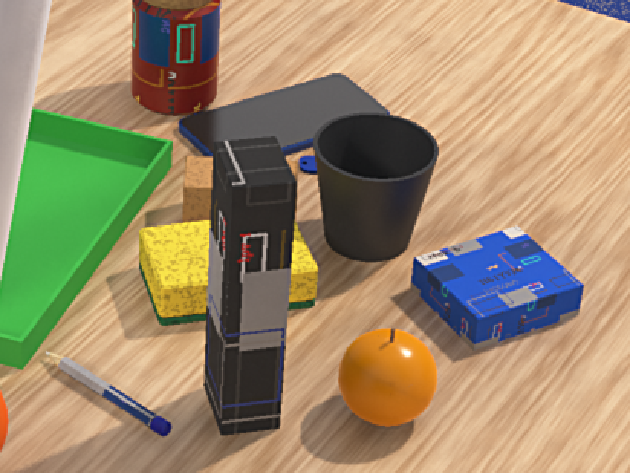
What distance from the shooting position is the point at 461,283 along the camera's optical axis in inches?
51.89

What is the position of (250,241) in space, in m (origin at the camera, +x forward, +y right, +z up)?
(1.135, -0.037, -0.003)

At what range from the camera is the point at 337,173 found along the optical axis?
4.364ft

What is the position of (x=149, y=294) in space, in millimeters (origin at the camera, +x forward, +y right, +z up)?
(1327, -112, -39)

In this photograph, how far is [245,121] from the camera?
1500mm

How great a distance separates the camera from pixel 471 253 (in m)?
1.347

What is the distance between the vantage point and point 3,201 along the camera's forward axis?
0.885 metres

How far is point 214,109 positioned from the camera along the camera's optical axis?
1512 millimetres

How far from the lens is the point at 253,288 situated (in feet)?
3.792

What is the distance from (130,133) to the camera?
57.10 inches

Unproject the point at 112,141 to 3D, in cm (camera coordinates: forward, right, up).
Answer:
(146.0, -15.1, 7.1)

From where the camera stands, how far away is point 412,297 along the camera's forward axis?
1347 mm
